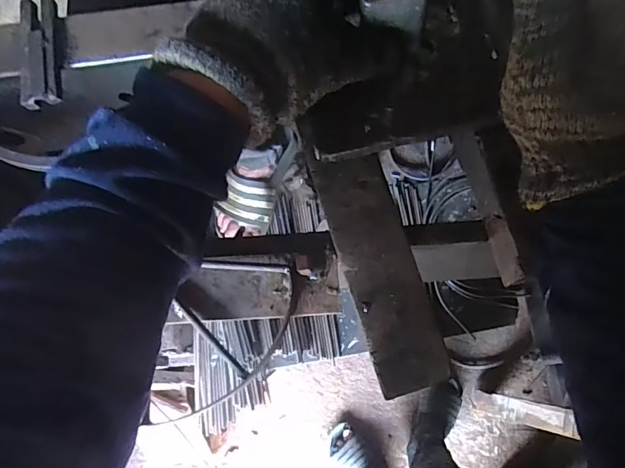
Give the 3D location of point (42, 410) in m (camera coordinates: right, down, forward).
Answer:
(-0.116, 0.078, 0.208)

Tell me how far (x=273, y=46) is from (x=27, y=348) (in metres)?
0.189

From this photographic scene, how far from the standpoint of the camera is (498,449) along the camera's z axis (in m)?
1.125

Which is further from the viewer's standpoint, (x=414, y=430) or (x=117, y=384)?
(x=414, y=430)

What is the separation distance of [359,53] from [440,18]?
87mm

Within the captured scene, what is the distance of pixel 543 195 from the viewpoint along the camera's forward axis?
0.801ft

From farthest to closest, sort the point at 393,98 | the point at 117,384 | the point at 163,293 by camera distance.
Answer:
the point at 393,98 → the point at 163,293 → the point at 117,384

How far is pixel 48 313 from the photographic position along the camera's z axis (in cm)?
22.0

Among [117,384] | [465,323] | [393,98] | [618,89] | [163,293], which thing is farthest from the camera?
[465,323]

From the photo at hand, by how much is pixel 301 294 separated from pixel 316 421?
39.12 inches

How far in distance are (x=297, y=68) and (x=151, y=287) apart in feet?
0.483

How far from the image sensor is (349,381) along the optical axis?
1232mm

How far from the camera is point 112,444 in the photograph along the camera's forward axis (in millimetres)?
243

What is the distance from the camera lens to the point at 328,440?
1192 mm

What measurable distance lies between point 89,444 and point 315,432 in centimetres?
108.6

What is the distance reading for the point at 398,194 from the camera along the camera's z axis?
0.932 metres

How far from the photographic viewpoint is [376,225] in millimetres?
310

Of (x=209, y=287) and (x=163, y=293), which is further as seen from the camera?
(x=209, y=287)

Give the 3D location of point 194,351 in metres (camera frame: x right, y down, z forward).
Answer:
(-0.226, 0.231, 0.906)

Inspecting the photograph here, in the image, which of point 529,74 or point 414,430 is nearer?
point 529,74

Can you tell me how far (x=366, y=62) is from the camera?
0.985 feet

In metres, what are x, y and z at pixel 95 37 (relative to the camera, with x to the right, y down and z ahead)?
(-0.185, -0.170, 0.437)

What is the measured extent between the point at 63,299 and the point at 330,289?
175 mm
